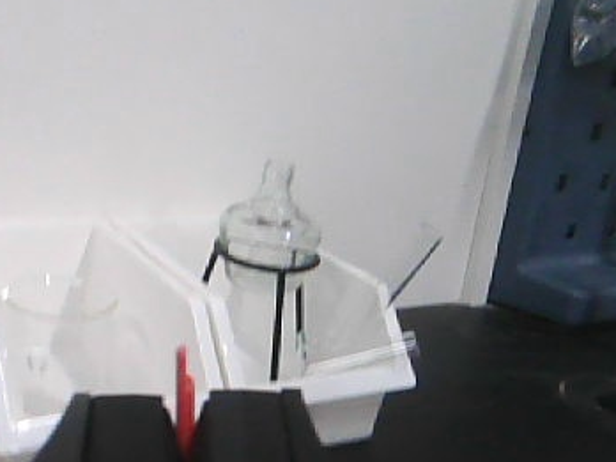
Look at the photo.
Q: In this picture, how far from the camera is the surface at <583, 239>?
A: I'd estimate 106.5 cm.
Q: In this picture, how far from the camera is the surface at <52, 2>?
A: I'd estimate 63.6 cm.
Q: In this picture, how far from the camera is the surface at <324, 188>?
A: I'd estimate 85.1 cm.
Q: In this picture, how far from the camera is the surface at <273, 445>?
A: I'd estimate 10.1 cm.
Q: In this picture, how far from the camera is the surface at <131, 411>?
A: I'd estimate 10.7 cm.
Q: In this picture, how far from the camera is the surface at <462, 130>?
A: I'd estimate 93.4 cm.
